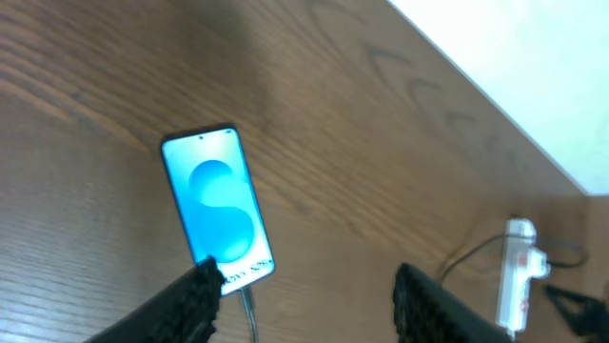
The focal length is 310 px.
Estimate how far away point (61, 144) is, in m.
0.244
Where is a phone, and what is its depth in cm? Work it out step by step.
Pixel: (204, 156)
Opposite edges: (196, 131), (241, 288)
Apparent size = sqrt((241 - 196)**2 + (288 - 131)**2) = 163 px
Physical size ~ 16.1 cm
Distance from the camera = focal length * physical size / apparent size = 310 * 16.1 / 163 = 30.6 cm
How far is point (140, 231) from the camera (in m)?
0.270
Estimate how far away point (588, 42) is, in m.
0.450
